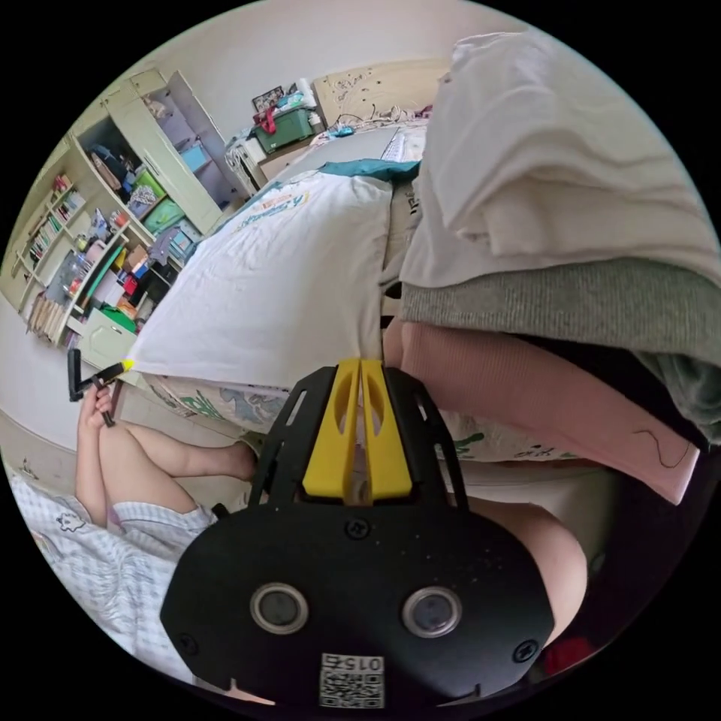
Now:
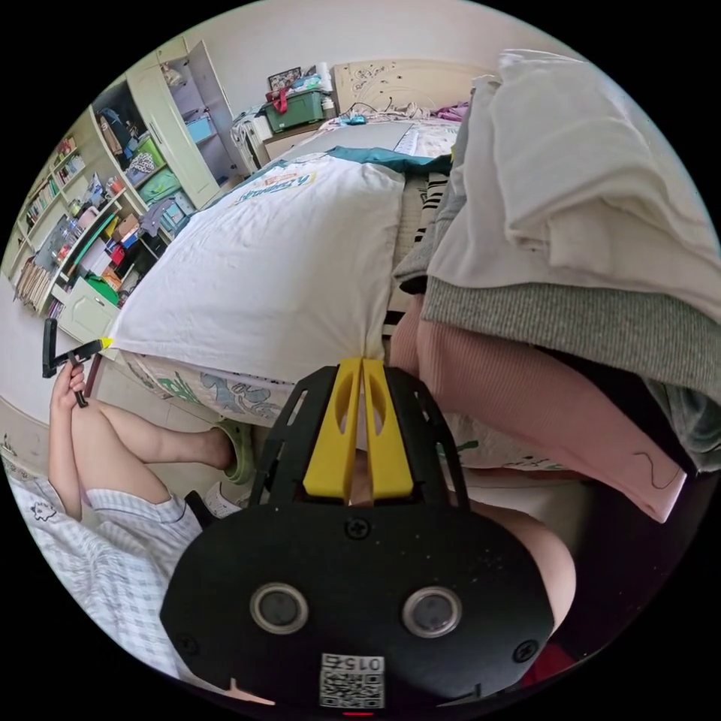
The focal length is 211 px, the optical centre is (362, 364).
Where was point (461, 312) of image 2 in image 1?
[430, 311]
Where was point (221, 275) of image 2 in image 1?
[231, 298]
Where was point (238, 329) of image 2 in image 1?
[250, 345]
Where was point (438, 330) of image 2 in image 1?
[418, 330]
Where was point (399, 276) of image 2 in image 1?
[382, 283]
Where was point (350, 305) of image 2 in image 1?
[346, 314]
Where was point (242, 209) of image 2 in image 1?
[245, 235]
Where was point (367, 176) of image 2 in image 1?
[357, 189]
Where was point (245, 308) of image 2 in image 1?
[254, 326]
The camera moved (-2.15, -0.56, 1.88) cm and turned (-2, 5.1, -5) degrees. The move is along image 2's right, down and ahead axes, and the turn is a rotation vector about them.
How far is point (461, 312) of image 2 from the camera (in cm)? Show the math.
Same point in image 1: (430, 311)
Lens distortion: too large to triangulate
Estimated depth ≈ 11.1 cm
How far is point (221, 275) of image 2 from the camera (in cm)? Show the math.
Same point in image 1: (231, 298)
Lens distortion: too large to triangulate
Estimated depth ≈ 27.9 cm
